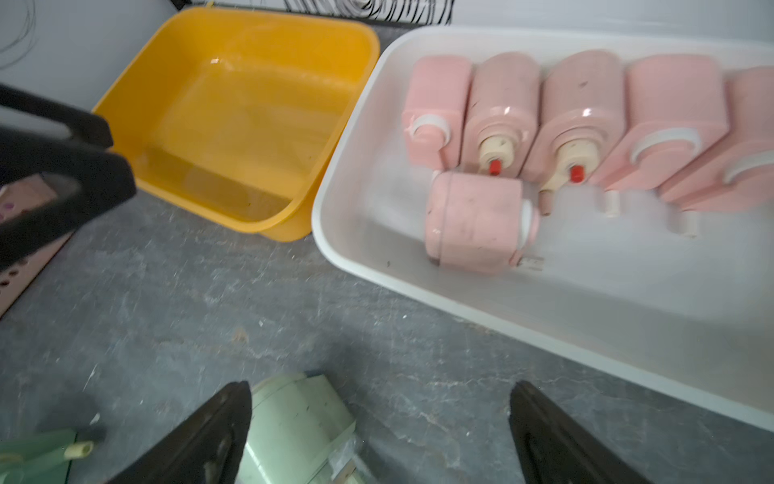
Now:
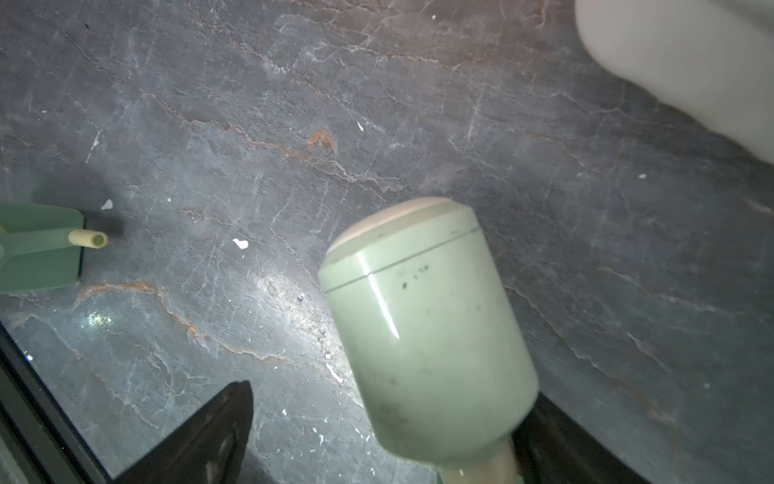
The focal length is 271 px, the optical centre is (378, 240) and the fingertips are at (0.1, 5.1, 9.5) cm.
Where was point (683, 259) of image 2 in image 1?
[435, 358]
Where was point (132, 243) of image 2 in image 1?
[111, 444]
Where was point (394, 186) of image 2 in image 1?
[282, 354]
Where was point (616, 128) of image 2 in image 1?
[387, 294]
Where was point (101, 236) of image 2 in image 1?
[89, 445]
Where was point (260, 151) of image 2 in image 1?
[202, 353]
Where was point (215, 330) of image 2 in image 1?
out of view
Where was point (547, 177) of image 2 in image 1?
[360, 328]
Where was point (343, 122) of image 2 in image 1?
[251, 323]
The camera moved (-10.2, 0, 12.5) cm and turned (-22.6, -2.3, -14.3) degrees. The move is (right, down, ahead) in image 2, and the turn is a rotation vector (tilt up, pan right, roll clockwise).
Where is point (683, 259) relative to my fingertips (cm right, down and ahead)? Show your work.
Same point in image 1: (435, 358)
Lens distortion: small
Corrected for the turn = (435, 358) rotated by (22.6, 2.3, 14.3) degrees = (425, 256)
Shift in x = 425 − 683 = -258 px
Pixels from centre = 425 − 378 = 47 px
Depth = (focal length × move right − pixels from centre × move ahead) / shift = (271 × (-10.2) − 47 × 12.5) / (-258) = (-2764.2 − 587.5) / (-258) = -3351.7 / (-258) = 13.0 cm
Right of the camera = (x − centre x) × depth / focal length = (683 − 378) × 13.0 / 271 = 14.6 cm
Down from the camera = (y − centre y) × depth / focal length = (259 − 240) × 13.0 / 271 = 0.9 cm
From the fingertips = (right, down, depth) − fingertips = (14.6, 0.9, 13.0) − (0.1, 5.1, 9.5) = (14.5, -4.2, 3.5) cm
Between the fingers? no
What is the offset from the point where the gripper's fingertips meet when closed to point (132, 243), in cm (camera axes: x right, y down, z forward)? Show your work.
Same point in image 1: (111, 444)
Lens distortion: small, but non-square pixels can throw off triangulation
Estimated depth ≈ 19.7 cm
Right of the camera = (x − centre x) × depth / focal length = (132 − 378) × 19.7 / 271 = -17.9 cm
Down from the camera = (y − centre y) × depth / focal length = (243 − 240) × 19.7 / 271 = 0.2 cm
From the fingertips = (right, down, depth) − fingertips = (-17.9, 0.2, 19.7) − (0.1, 5.1, 9.5) = (-18.0, -4.9, 10.2) cm
Between the fingers? no
